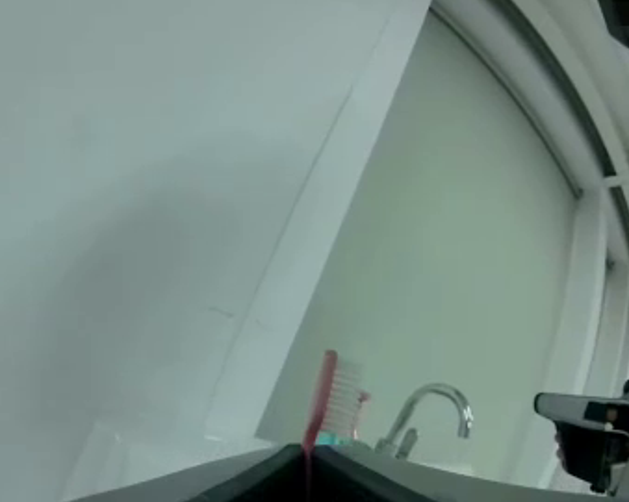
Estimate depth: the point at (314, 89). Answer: The distance from the camera to the point at (314, 89) is 21.5 in.
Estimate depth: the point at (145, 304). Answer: The distance from the camera to the point at (145, 304) is 14.7 in.
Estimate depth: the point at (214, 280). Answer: The distance from the camera to the point at (214, 280) is 16.5 in.
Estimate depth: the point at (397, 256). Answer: The distance from the camera to the point at (397, 256) is 30.3 in.
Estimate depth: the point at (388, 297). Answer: The distance from the camera to the point at (388, 297) is 29.1 in.
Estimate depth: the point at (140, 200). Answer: The distance from the camera to the point at (140, 200) is 15.4 in.
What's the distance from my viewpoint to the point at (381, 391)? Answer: The point at (381, 391) lies at roughly 27.3 in from the camera.
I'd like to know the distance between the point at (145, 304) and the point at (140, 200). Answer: The estimated distance from the point at (140, 200) to the point at (145, 304) is 6.3 in.
